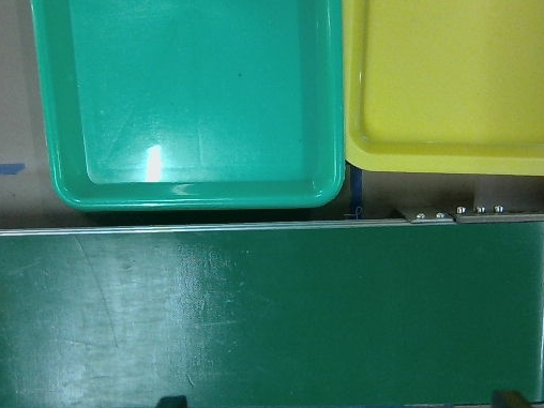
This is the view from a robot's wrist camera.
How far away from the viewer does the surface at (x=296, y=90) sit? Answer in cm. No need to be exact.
43
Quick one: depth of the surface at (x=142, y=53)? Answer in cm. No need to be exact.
44
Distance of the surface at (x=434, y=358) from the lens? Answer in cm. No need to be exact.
39
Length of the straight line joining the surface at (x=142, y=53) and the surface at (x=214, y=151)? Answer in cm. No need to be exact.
10
